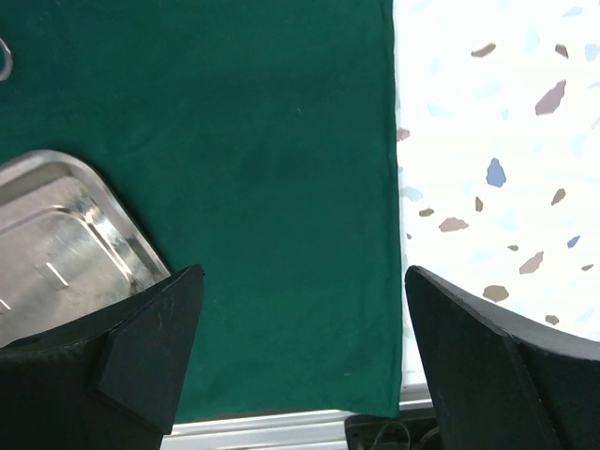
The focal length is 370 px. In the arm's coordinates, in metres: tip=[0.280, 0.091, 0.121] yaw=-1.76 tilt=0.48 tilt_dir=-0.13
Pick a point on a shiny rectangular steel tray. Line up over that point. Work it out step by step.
Shiny rectangular steel tray: pixel (76, 257)
Where the gripper would land: (311, 192)
Offset right in the picture ≈ -0.178 m
Offset up in the picture ≈ -0.050 m
Picture right, in the arm's axes = (cos(yaw), sin(yaw)) = (cos(-1.76), sin(-1.76)) = (-0.188, -0.982)
Picture up, in the arm's axes = (-sin(yaw), cos(yaw)) = (0.982, -0.188)
Move = offset right × picture right + offset up × picture up = -0.178 × (-0.188, -0.982) + (-0.050) × (0.982, -0.188) = (-0.016, 0.184) m
Target = tip + move = (0.280, 0.091) + (-0.016, 0.184) = (0.264, 0.275) m
Length of the move = √((-0.016)² + 0.184²) = 0.185 m
Already lined up (within 0.02 m)? 0.185 ≥ 0.02, so no
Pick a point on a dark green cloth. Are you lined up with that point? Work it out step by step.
Dark green cloth: pixel (234, 119)
Where the gripper would land: (311, 192)
Offset right in the picture ≈ -0.048 m
Offset up in the picture ≈ 0.049 m
Picture right, in the arm's axes = (cos(yaw), sin(yaw)) = (cos(-1.76), sin(-1.76)) = (-0.188, -0.982)
Picture up, in the arm's axes = (-sin(yaw), cos(yaw)) = (0.982, -0.188)
Move = offset right × picture right + offset up × picture up = -0.048 × (-0.188, -0.982) + 0.049 × (0.982, -0.188) = (0.057, 0.038) m
Target = tip + move = (0.280, 0.091) + (0.057, 0.038) = (0.337, 0.129) m
Length of the move = √(0.057² + 0.038²) = 0.069 m
Lined up (within 0.02 m)? 0.069 ≥ 0.02, so no
